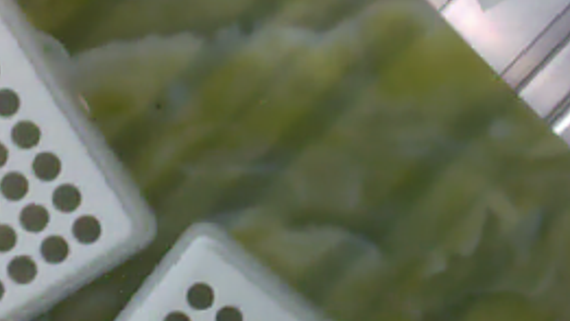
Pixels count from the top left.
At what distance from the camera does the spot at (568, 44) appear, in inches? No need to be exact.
approximately 14 inches
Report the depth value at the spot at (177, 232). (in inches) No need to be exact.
approximately 13 inches
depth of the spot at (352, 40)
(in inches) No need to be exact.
approximately 13 inches
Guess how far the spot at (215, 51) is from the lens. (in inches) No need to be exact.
approximately 13 inches
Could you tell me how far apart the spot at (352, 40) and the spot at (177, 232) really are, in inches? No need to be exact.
approximately 4 inches
